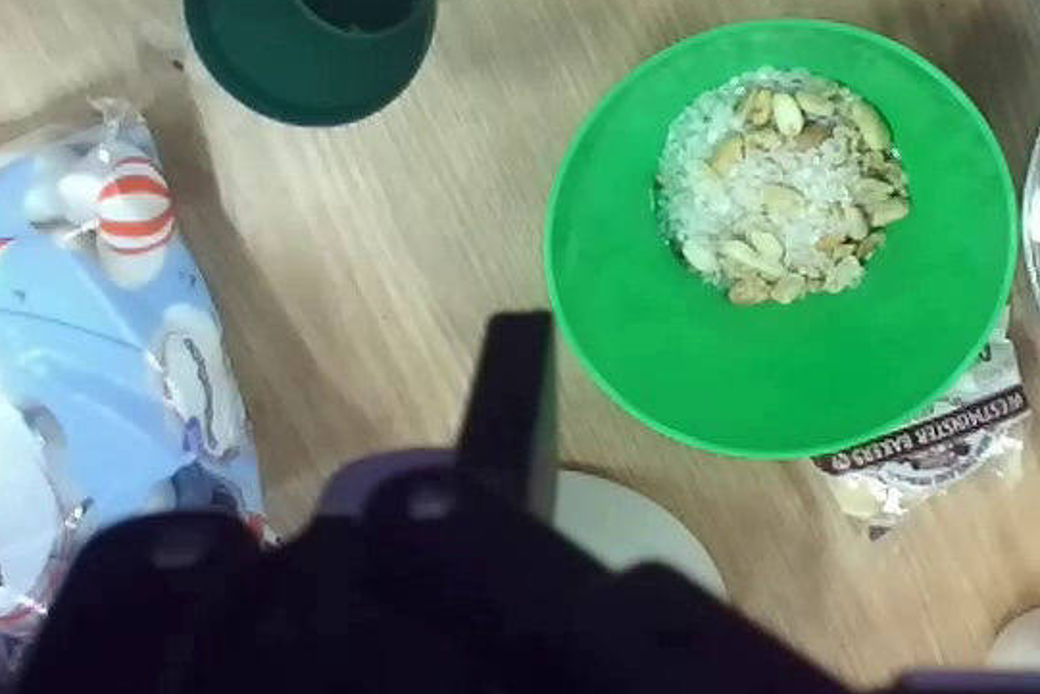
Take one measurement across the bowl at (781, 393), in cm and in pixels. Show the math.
Real size: about 16.1 cm
Edges: (544, 240), (1017, 240)
Size in pixels = 1017 - 544 = 473 px
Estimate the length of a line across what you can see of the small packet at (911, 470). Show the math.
Real size: about 8.5 cm
Edges: (850, 516), (1023, 390)
Size in pixels = sqrt((1023 - 850)^2 + (516 - 390)^2) = 214 px
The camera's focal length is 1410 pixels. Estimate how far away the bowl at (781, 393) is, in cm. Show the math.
Distance = focal length * real size / size in pixels = 1410 * 16.1 / 473 = 48.0 cm
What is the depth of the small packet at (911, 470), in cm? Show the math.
Distance = focal length * real size / size in pixels = 1410 * 8.5 / 214 = 56.0 cm
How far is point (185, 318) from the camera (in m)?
0.51
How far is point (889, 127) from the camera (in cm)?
52.3
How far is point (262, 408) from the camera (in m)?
0.56
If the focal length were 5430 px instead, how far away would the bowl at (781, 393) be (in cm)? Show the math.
Distance = focal length * real size / size in pixels = 5430 * 16.1 / 473 = 184.8 cm
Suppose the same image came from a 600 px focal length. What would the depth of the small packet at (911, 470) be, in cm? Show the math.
Distance = focal length * real size / size in pixels = 600 * 8.5 / 214 = 23.8 cm
